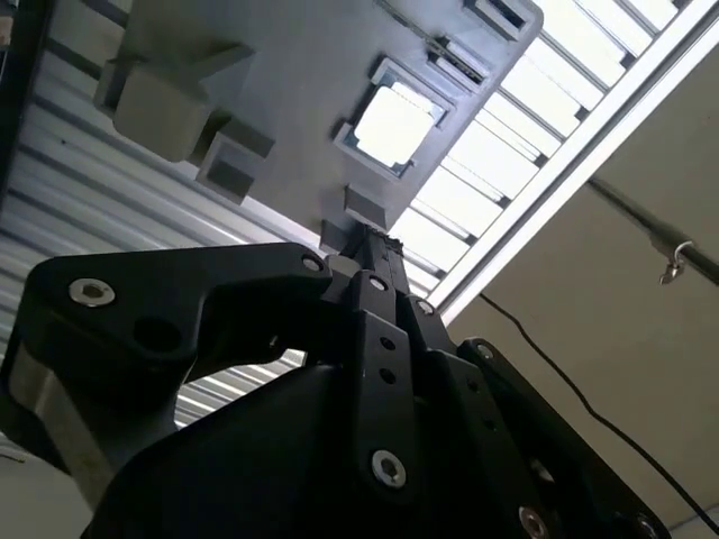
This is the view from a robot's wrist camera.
estimated 3D distance, the cpu near <393, 125> to the point at <393, 373>: 0.23m
estimated 3D distance, the point at <306, 19> to the point at <557, 33>: 0.16m
estimated 3D distance, the point at <308, 445> to the point at <654, 421>: 2.06m
estimated 3D distance, the point at <223, 176> to the point at <419, 467>: 0.27m
less depth (the cpu near <393, 125> vs the point at <654, 421>): The cpu near <393, 125>
